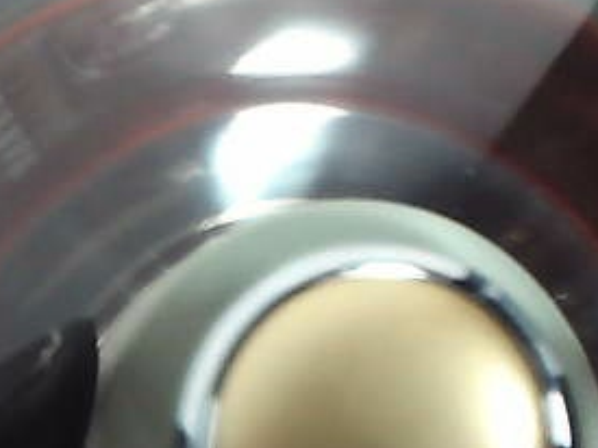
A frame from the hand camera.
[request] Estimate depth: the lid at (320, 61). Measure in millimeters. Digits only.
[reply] 215
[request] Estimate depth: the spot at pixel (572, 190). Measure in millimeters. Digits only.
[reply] 203
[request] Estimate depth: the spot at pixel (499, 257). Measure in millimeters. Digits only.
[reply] 129
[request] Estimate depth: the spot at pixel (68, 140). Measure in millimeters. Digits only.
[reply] 214
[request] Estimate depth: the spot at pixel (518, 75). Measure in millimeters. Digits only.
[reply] 204
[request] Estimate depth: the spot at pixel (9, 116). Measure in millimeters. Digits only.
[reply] 206
